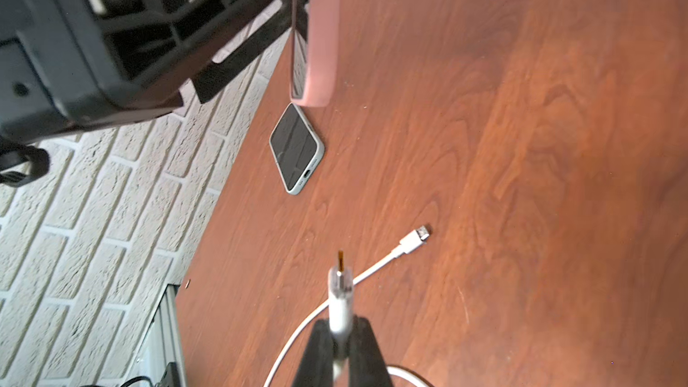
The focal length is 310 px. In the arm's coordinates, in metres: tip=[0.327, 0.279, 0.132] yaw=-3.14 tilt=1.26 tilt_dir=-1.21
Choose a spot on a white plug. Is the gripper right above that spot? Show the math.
White plug: at (341, 296)
Where the gripper would land: (511, 367)
Offset right in the image ≈ 0.013 m, ignoring height (the point only appears left of the landing spot because of the viewpoint)
Offset up in the image ≈ 0.006 m
Image right, in the arm's axes = (cos(yaw), sin(yaw)) = (cos(-3.14), sin(-3.14)) = (-1.000, -0.002)
Image up, in the arm's axes = (-sin(yaw), cos(yaw)) = (0.002, -1.000)
Move = offset right * image right + offset up * image up = 0.013 * (-1.000, -0.002) + 0.006 * (0.002, -1.000) = (-0.013, -0.006) m
Goal = tip + move = (0.327, 0.279) + (-0.013, -0.006) = (0.314, 0.273) m
Distance to move = sqrt((-0.013)^2 + (-0.006)^2) = 0.014 m
Lined up (within 0.02 m)? 0.014 < 0.02, so yes
